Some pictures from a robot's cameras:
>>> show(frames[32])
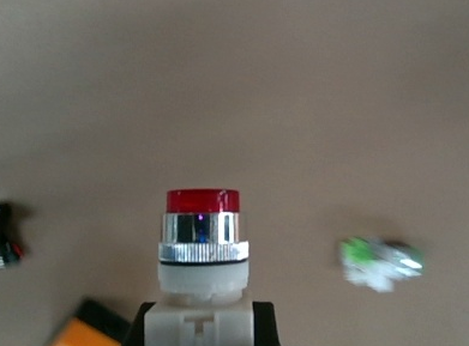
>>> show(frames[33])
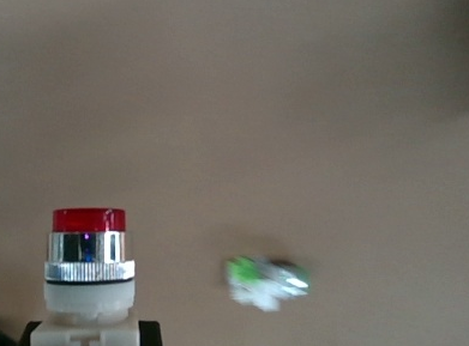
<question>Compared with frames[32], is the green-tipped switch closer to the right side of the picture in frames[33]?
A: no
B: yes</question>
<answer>A: no</answer>
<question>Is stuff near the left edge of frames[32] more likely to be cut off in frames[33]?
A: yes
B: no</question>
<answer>A: yes</answer>
